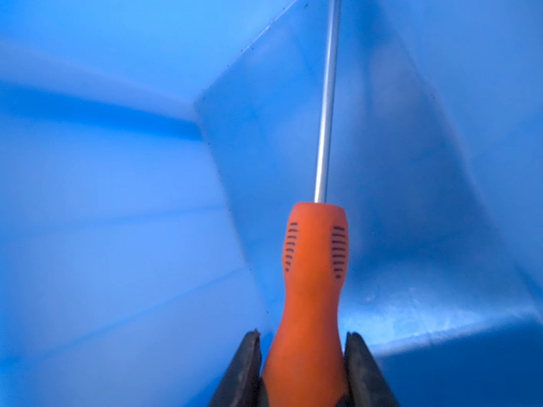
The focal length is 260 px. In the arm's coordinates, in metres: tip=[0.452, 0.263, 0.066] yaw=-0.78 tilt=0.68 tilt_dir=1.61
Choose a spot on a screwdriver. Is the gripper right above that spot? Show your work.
Screwdriver: pixel (305, 376)
Spot straight below the gripper: (346, 294)
Gap right in the picture ≈ 0.013 m, ignoring height (the point only appears left of the landing spot because of the viewpoint)
Gap up in the picture ≈ 0.005 m, ignoring height (the point only appears below the landing spot because of the viewpoint)
Picture right, in the arm's axes = (cos(yaw), sin(yaw)) = (cos(-0.78), sin(-0.78)) = (0.711, -0.703)
Picture up, in the arm's axes = (-sin(yaw), cos(yaw)) = (0.703, 0.711)
Move = gap right × picture right + gap up × picture up = 0.013 × (0.711, -0.703) + 0.005 × (0.703, 0.711) = (0.013, -0.006) m
Target = tip + move = (0.452, 0.263) + (0.013, -0.006) = (0.465, 0.257) m
Distance to move = √(0.013² + (-0.006)²) = 0.014 m
Lined up (within 0.02 m)? 0.014 < 0.02, so yes
